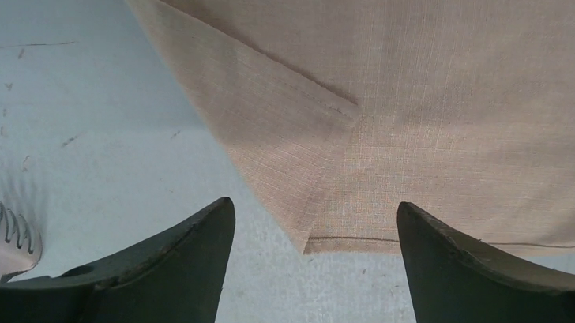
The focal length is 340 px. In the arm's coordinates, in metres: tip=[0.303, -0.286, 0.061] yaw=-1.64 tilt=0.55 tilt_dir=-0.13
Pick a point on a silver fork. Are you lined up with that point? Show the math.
Silver fork: pixel (18, 243)
Where the gripper would land: (310, 173)
Offset right in the image ≈ -0.182 m
Offset up in the image ≈ -0.046 m
Image right, in the arm's axes = (cos(yaw), sin(yaw)) = (cos(-1.64), sin(-1.64)) = (-0.069, -0.998)
Image up, in the arm's axes = (-sin(yaw), cos(yaw)) = (0.998, -0.069)
Move = offset right · image right + offset up · image up = -0.182 · (-0.069, -0.998) + (-0.046) · (0.998, -0.069) = (-0.033, 0.185) m
Target = tip + move = (0.303, -0.286) + (-0.033, 0.185) = (0.270, -0.101) m
Distance to move = √((-0.033)² + 0.185²) = 0.188 m
Lined up (within 0.02 m)? 0.188 ≥ 0.02, so no
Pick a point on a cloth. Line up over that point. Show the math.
Cloth: pixel (446, 94)
Where the gripper would land: (310, 173)
Offset right in the image ≈ 0.073 m
Offset up in the image ≈ 0.045 m
Image right, in the arm's axes = (cos(yaw), sin(yaw)) = (cos(-1.64), sin(-1.64)) = (-0.069, -0.998)
Image up, in the arm's axes = (-sin(yaw), cos(yaw)) = (0.998, -0.069)
Move = offset right · image right + offset up · image up = 0.073 · (-0.069, -0.998) + 0.045 · (0.998, -0.069) = (0.040, -0.076) m
Target = tip + move = (0.303, -0.286) + (0.040, -0.076) = (0.343, -0.362) m
Distance to move = √(0.040² + (-0.076)²) = 0.086 m
Lined up to begin with (within 0.02 m)? 0.086 ≥ 0.02, so no
